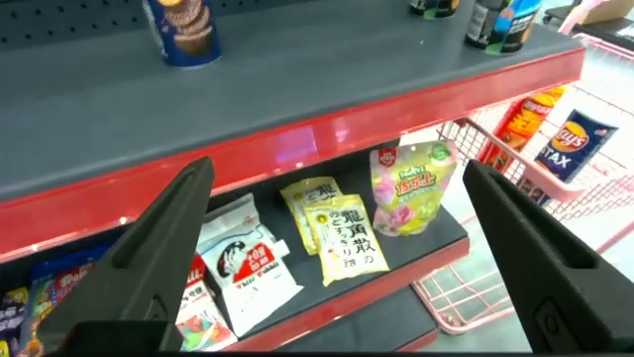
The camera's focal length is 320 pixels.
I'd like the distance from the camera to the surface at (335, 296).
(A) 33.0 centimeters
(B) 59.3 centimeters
(B) 59.3 centimeters
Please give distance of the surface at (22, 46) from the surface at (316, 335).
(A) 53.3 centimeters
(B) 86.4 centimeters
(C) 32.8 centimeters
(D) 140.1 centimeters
(B) 86.4 centimeters
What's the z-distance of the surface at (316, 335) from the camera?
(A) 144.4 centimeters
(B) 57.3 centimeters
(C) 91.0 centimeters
(C) 91.0 centimeters
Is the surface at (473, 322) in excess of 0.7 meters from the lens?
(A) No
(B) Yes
(B) Yes
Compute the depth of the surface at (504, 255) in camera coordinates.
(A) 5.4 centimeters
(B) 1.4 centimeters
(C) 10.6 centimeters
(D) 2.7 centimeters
(C) 10.6 centimeters
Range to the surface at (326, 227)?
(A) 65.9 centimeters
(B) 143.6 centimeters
(A) 65.9 centimeters
